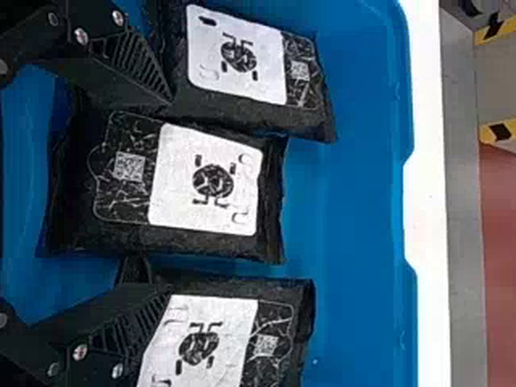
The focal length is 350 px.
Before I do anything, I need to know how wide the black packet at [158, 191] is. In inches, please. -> Approximately 2.9 in.
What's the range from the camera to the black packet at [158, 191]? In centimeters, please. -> Approximately 19.8 cm.
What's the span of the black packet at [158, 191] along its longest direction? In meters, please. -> Approximately 0.135 m.
